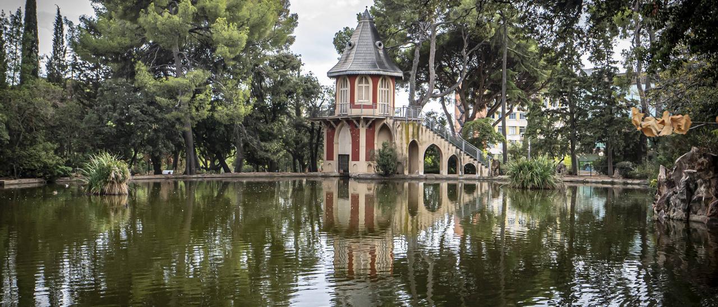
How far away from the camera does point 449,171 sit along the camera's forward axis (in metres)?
46.1

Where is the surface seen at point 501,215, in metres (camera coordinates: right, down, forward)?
(3.68, 1.61, 17.44)

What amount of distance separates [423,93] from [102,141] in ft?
78.9

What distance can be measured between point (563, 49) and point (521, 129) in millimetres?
65499

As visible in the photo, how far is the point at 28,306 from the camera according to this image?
25.0 ft

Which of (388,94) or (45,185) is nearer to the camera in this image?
(45,185)

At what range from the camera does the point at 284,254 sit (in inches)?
438

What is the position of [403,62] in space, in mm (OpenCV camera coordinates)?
(3140, -6499, 48000)

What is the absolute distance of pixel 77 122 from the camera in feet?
112

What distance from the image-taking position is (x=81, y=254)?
10.9 meters

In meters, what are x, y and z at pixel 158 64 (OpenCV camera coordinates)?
(-12.19, -5.40, 40.91)

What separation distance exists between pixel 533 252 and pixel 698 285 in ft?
9.65

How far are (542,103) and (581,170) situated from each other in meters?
8.20

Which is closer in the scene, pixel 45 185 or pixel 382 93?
pixel 45 185

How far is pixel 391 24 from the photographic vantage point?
142ft

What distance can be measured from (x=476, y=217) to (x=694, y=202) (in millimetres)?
5043

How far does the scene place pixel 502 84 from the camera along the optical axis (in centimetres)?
4194

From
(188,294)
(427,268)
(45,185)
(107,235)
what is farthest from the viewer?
(45,185)

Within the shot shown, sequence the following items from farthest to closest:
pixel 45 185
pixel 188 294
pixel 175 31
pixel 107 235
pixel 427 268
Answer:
pixel 175 31
pixel 45 185
pixel 107 235
pixel 427 268
pixel 188 294

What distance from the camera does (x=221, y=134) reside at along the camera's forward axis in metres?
42.4

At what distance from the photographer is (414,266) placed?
10102 millimetres

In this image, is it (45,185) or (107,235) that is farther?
(45,185)

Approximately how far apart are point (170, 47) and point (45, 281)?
30.2m
